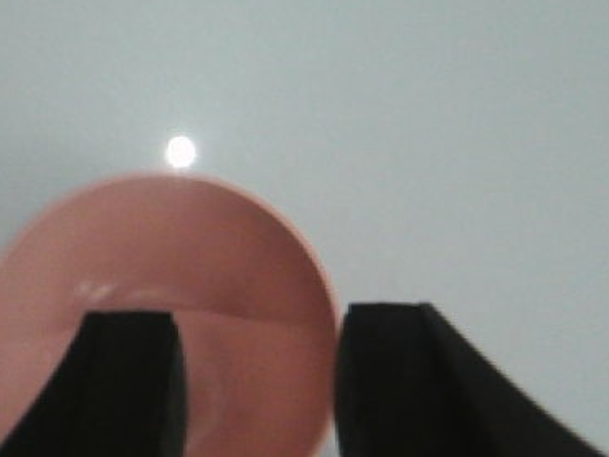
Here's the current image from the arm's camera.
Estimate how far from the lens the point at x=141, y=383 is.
9.2 centimeters
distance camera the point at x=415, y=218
38.2 centimeters
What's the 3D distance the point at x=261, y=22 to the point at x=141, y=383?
35.9 centimeters
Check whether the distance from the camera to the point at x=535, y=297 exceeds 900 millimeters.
no
